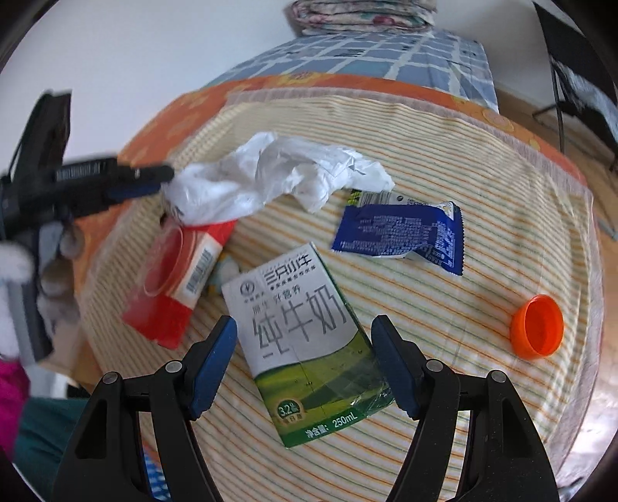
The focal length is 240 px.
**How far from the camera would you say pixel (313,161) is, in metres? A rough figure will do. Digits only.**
0.18

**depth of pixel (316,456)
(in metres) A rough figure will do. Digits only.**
0.12

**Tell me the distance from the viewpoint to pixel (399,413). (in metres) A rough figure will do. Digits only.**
0.12

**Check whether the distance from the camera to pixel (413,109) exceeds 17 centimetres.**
yes

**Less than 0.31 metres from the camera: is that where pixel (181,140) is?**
no

